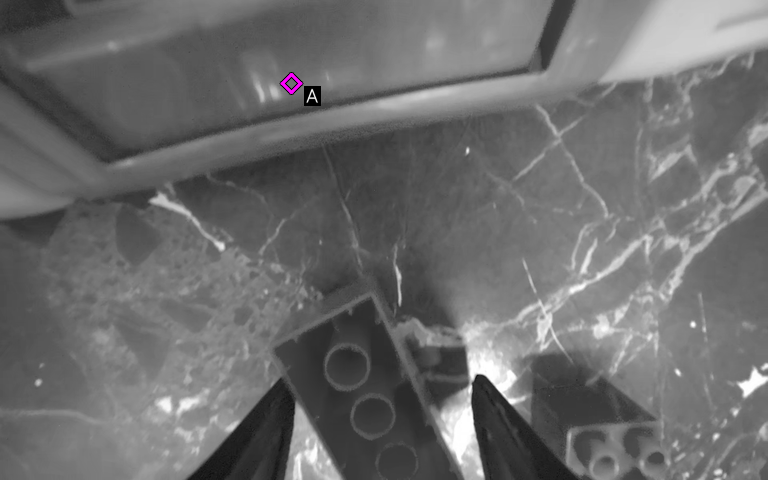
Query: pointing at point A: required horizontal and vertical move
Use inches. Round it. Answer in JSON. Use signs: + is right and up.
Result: {"right_in": -1, "up_in": 4}
